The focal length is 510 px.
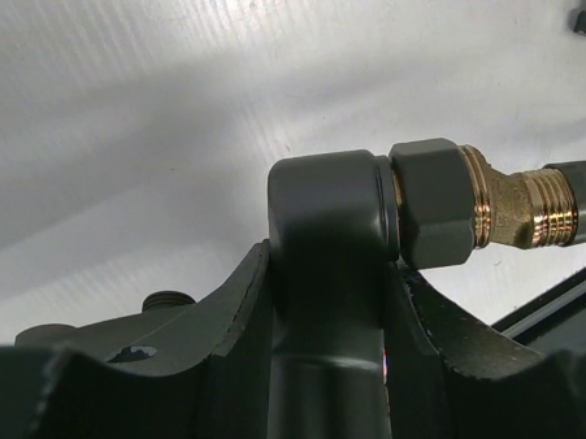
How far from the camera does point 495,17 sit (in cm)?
24.6

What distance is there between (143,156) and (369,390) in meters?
0.144

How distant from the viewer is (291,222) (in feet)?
0.383

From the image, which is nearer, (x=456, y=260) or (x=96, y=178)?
(x=456, y=260)

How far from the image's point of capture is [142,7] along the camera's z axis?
19.6cm

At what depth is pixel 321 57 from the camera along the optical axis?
0.227 metres

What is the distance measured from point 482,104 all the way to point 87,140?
0.196 meters

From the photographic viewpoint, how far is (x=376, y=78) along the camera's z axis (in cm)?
24.0

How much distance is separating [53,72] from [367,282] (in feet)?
0.488

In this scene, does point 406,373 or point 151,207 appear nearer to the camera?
point 406,373

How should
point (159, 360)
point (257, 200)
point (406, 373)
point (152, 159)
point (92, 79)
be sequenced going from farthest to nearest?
1. point (257, 200)
2. point (152, 159)
3. point (92, 79)
4. point (406, 373)
5. point (159, 360)

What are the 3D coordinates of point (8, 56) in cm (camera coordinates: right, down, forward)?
(-10.2, -5.9, 18.9)

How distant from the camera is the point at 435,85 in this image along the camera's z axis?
0.827 feet

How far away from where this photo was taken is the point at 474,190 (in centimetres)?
11.6

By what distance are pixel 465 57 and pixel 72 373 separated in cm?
25.3

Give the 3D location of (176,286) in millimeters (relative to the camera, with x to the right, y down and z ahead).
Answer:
(-56, 32, 254)

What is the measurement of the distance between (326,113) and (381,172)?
0.417 feet

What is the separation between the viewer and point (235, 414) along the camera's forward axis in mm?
88

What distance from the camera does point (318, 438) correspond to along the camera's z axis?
11.6 cm

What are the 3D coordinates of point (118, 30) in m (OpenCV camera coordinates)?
(-0.066, -0.072, 0.197)

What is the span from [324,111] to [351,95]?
1.5 cm

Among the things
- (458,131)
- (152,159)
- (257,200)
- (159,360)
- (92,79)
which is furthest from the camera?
(458,131)

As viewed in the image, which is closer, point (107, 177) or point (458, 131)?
point (107, 177)
